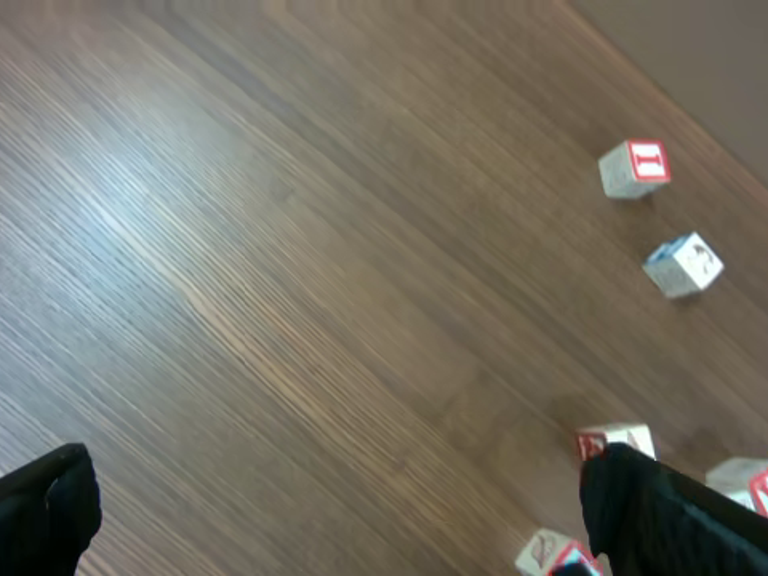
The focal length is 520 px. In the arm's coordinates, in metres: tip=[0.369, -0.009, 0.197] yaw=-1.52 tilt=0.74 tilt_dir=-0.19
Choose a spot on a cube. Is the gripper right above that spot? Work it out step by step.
Cube: at (632, 165)
Where the gripper would land: (267, 441)
Offset right in the image ~ 0.239 m
Offset up in the image ~ 0.183 m
Image right, in the arm's axes = (cos(yaw), sin(yaw)) = (cos(-1.52), sin(-1.52)) = (0.051, -0.999)
Image up, in the arm's axes = (-sin(yaw), cos(yaw)) = (0.999, 0.051)
Move = offset right * image right + offset up * image up = 0.239 * (0.051, -0.999) + 0.183 * (0.999, 0.051) = (0.195, -0.229) m
New position = tip + move = (0.369, -0.009) + (0.195, -0.229) = (0.564, -0.238) m
Length of the move = sqrt(0.195**2 + (-0.229)**2) = 0.301 m
Lined up (within 0.02 m)? 0.301 >= 0.02, so no
